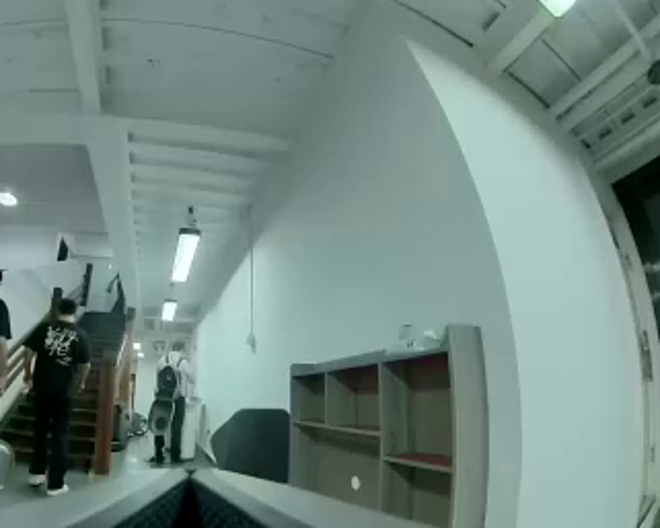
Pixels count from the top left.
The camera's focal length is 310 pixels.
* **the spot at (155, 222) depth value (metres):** 2.8
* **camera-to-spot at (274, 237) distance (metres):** 2.2
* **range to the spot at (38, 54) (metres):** 1.0
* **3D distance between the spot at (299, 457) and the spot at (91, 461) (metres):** 2.4
